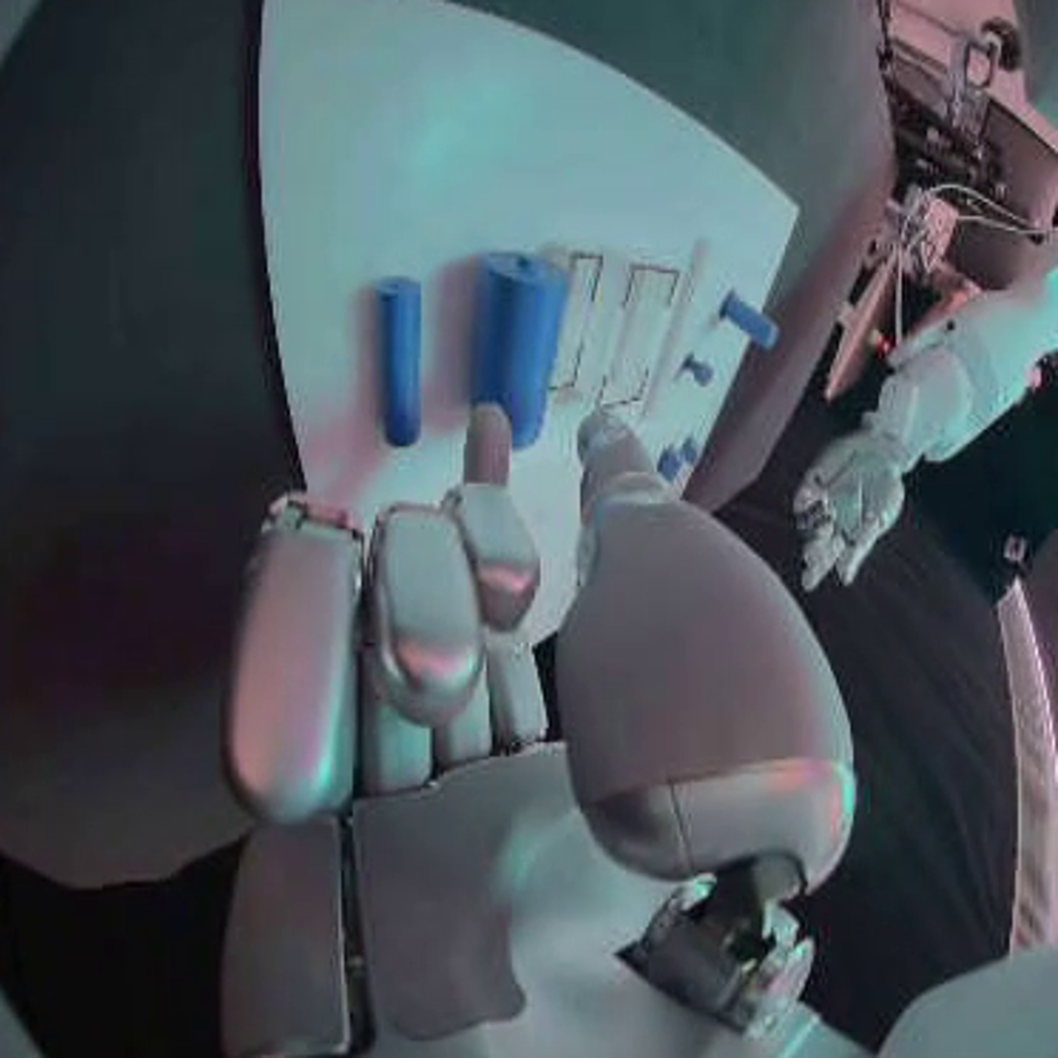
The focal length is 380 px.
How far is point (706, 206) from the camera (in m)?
0.193
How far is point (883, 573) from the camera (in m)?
1.281
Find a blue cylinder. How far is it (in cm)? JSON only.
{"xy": [521, 302], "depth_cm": 12.4}
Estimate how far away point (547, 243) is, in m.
0.147
